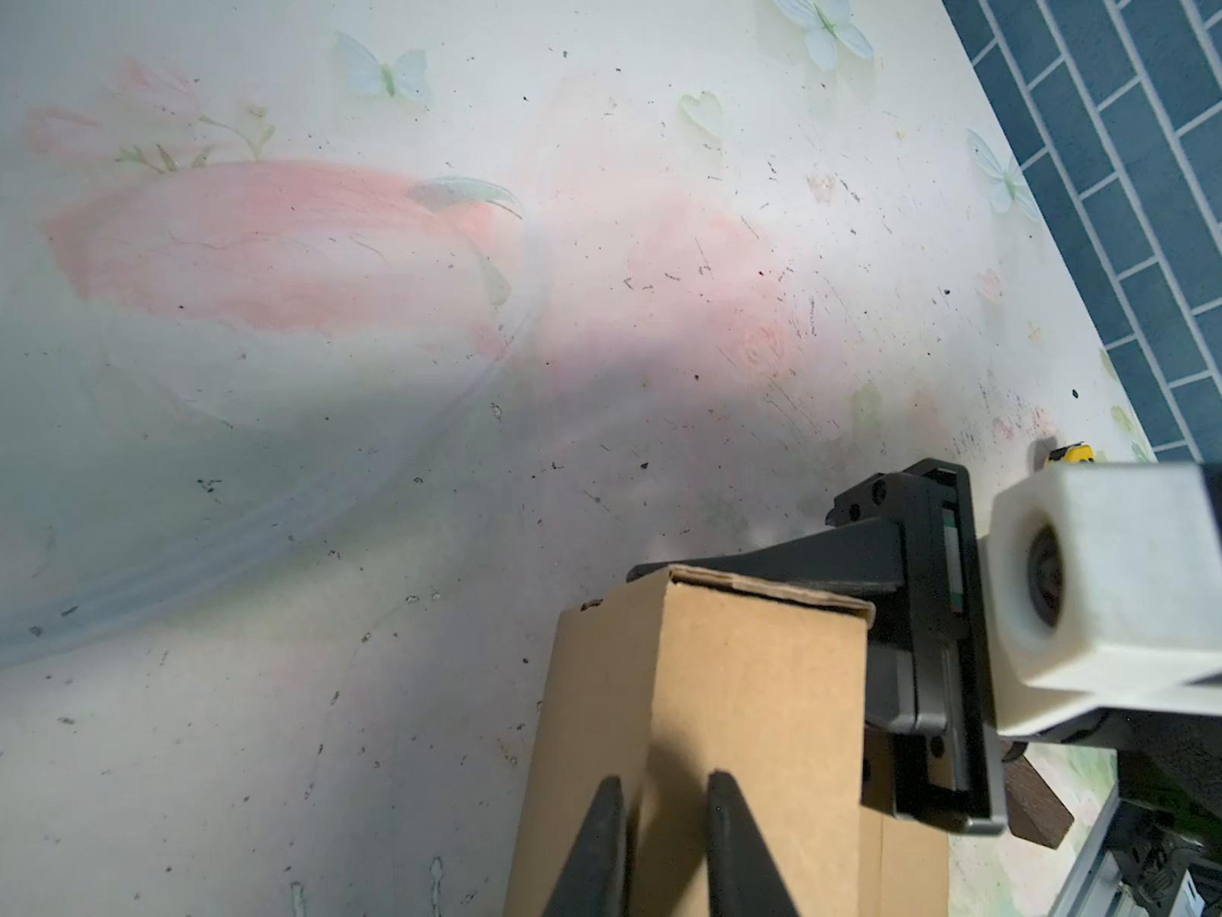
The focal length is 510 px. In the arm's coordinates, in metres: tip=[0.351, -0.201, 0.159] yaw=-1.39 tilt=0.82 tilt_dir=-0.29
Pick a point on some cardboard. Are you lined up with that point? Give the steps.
Cardboard: at (742, 715)
Going straight down, the gripper lands at: (656, 799)
Gap right in the picture: about 0.020 m
Gap up in the picture: about 0.013 m
Picture right, in the arm's axes = (cos(yaw), sin(yaw)) = (cos(-1.39), sin(-1.39)) = (0.180, -0.984)
Picture up, in the arm's axes = (-sin(yaw), cos(yaw)) = (0.984, 0.180)
Move = gap right * picture right + gap up * picture up = 0.020 * (0.180, -0.984) + 0.013 * (0.984, 0.180) = (0.016, -0.017) m
Target = tip + move = (0.351, -0.201) + (0.016, -0.017) = (0.367, -0.218) m
Length of the move = sqrt(0.016^2 + (-0.017)^2) = 0.023 m
Lined up (within 0.02 m)? 0.023 >= 0.02, so no
